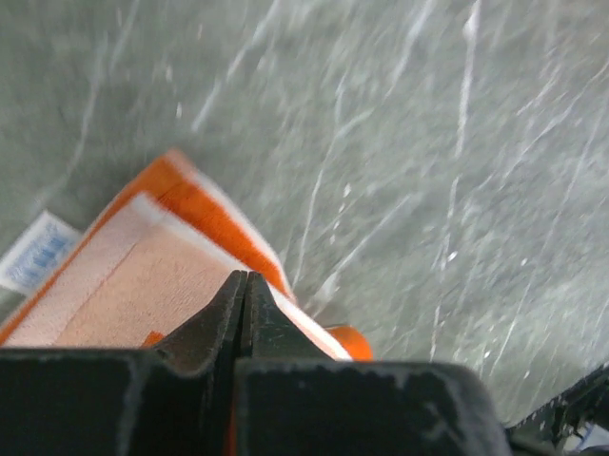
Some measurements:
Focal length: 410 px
Query: For the log: distance between pixel (469,196) and the white care label at pixel (34,255)?
Result: 11.2 inches
Query: What's the 3D distance the towel at pixel (139,285) to pixel (13,343)?
Result: 2.2 inches
Query: What's the z-distance of the towel at pixel (139,285) from the camera?
Result: 7.3 inches
Query: How far is the white care label at pixel (34,255) from me, looking through this camera?
Result: 6.2 inches
Query: What distance is pixel (81,259) from the camera at?
Result: 6.6 inches
Query: Which is nearer to the camera, would you say: pixel (108,413) or pixel (62,115)?
Result: pixel (108,413)
Query: Let me know the depth of pixel (13,343).
Result: 6.2 inches
Query: Give me the direct distance from pixel (424,173) to pixel (62,115).
Result: 8.6 inches
